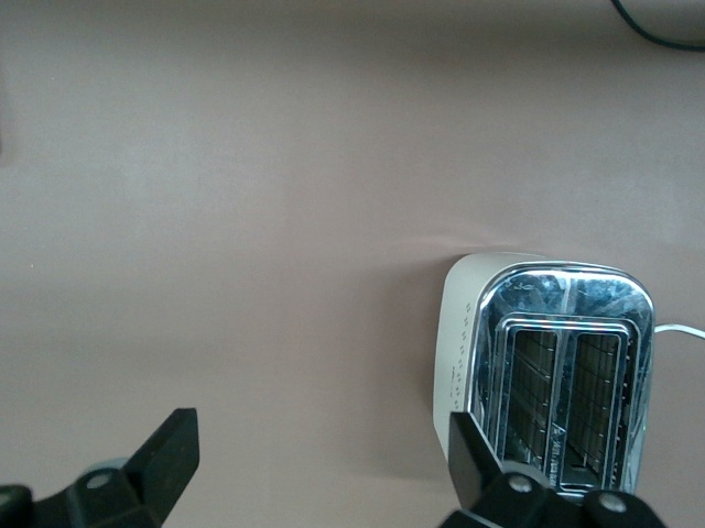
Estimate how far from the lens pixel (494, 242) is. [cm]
Maybe 52.7 cm.

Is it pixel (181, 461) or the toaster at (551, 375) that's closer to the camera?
It looks like pixel (181, 461) is nearer.

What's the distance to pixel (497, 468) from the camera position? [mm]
I'd say 115 mm.

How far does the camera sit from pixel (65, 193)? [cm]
52.7 cm.

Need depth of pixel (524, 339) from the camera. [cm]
39.0 cm from the camera.

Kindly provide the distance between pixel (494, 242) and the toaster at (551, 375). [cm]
Estimated: 20.5 cm.

